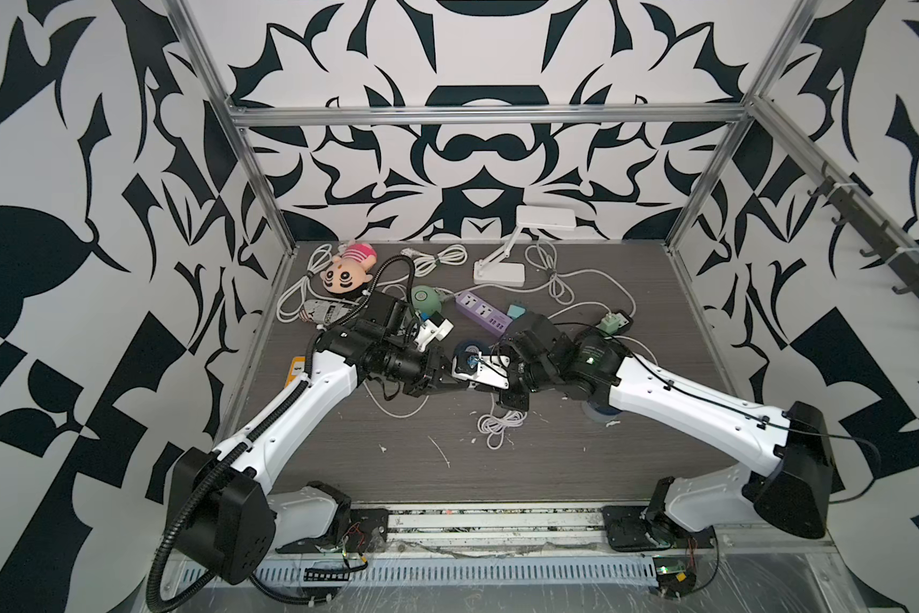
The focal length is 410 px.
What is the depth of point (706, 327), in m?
1.099
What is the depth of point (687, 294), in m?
1.149
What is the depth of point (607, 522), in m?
0.767
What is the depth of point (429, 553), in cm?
73.0
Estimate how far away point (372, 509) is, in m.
0.770
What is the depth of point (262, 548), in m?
0.436
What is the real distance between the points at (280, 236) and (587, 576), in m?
1.116
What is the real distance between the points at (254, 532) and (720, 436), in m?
0.502
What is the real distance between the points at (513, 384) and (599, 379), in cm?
16.4
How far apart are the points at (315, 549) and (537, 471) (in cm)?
43.6
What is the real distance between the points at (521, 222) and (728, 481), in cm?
61.9
